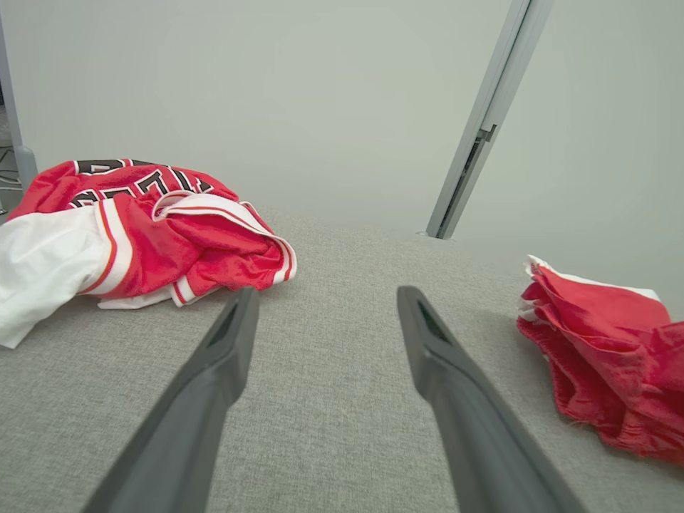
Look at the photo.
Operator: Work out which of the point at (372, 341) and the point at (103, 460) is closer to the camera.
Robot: The point at (103, 460)
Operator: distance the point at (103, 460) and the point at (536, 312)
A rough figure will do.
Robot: About 11 inches
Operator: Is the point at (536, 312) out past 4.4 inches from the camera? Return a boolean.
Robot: True
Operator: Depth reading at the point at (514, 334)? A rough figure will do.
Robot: About 12 inches
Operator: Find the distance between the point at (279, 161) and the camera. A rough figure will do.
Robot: About 31 inches
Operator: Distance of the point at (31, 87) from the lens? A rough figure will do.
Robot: About 28 inches
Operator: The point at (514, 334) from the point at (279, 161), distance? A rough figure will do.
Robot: About 24 inches
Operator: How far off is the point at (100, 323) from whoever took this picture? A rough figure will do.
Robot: About 9 inches
